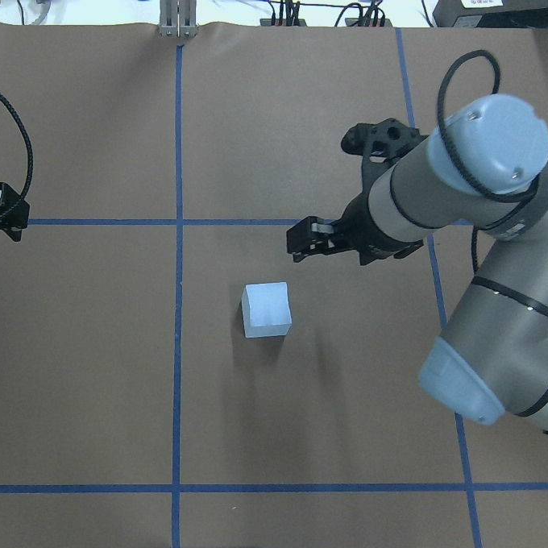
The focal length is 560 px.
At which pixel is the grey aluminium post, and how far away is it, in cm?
(177, 18), 99.1 cm
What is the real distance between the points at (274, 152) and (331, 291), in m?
0.260
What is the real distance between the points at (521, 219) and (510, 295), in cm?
6.2
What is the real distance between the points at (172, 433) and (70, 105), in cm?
58.4
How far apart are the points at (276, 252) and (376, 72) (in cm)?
40.7
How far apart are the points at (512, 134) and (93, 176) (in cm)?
65.1
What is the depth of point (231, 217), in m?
0.902
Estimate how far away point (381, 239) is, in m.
0.571
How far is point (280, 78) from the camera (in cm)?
100.1
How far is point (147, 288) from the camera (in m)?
0.857
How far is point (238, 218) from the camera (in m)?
0.902
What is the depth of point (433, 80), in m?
1.003
